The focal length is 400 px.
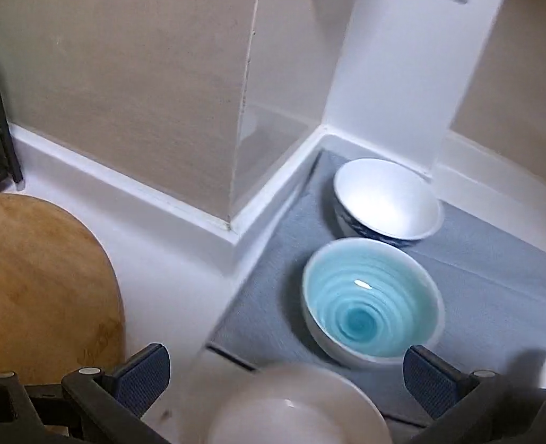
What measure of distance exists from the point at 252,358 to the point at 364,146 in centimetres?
29.3

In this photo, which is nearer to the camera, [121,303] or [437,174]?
[121,303]

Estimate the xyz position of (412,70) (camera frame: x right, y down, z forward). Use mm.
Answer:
(151, -170, 391)

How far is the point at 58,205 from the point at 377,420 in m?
0.385

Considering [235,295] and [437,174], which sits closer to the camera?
[235,295]

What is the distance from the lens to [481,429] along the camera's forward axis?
2.53 inches

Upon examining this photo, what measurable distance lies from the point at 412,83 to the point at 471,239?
20.1cm

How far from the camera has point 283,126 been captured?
1.159ft

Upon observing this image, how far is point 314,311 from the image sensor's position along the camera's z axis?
313mm

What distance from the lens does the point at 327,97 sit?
1.495 ft

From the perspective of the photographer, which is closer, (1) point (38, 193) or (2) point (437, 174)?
(1) point (38, 193)

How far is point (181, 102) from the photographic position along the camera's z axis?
10.79 inches

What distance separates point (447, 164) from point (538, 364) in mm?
336

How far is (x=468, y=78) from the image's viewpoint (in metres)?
0.368

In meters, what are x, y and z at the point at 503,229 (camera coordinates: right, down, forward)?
(0.303, 0.004, 0.454)

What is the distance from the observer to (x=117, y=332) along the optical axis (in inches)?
11.35

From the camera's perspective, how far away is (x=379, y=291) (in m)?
0.351

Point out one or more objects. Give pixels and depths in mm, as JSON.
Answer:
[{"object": "white worktop", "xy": [173, 292], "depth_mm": 340}]
